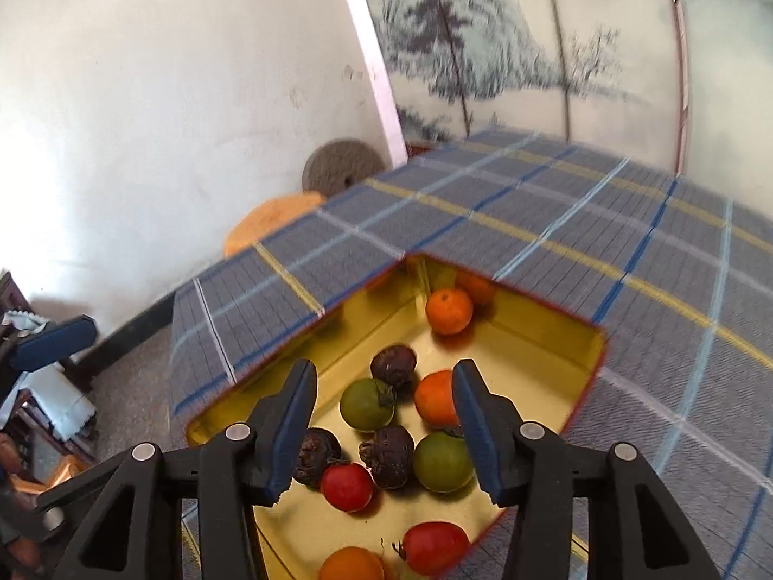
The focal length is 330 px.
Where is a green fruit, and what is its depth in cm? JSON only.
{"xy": [369, 401], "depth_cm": 20.0}
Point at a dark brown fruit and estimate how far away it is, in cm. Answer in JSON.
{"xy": [387, 452], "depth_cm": 16.5}
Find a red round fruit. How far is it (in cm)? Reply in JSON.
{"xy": [347, 484], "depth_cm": 16.2}
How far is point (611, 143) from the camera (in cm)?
78.3
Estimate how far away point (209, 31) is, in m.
1.040
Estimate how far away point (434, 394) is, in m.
0.192
